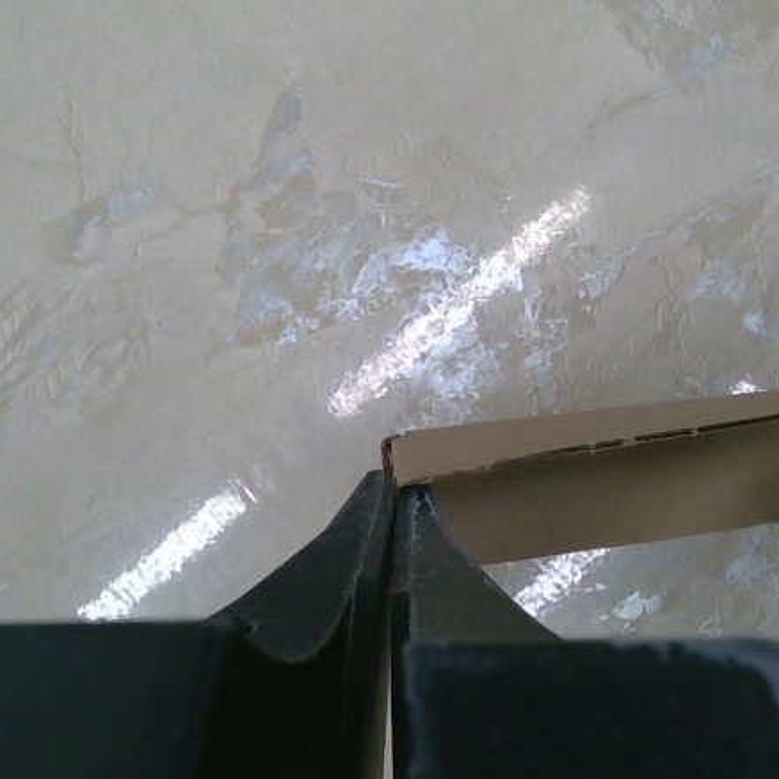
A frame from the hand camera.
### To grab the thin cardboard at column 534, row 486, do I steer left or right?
right

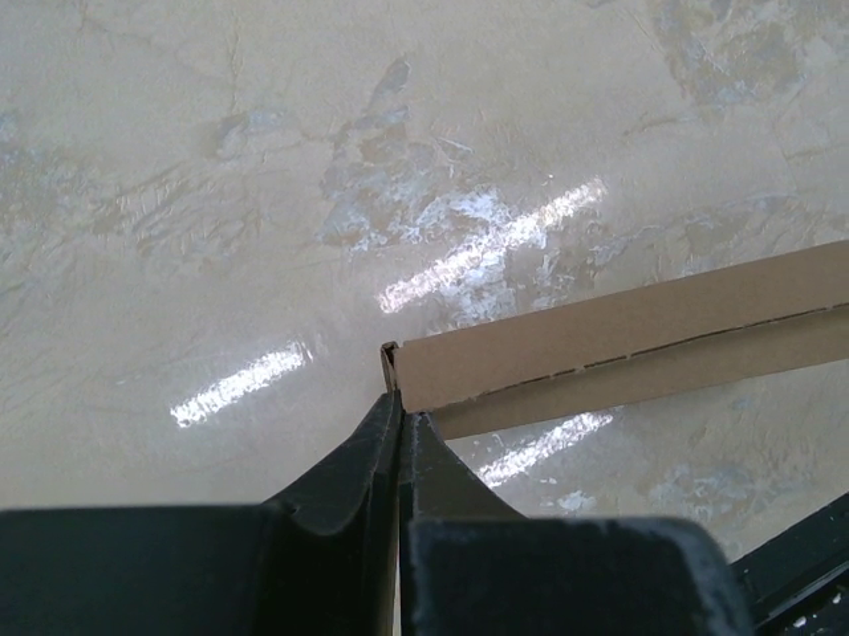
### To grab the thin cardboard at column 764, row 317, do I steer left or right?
right

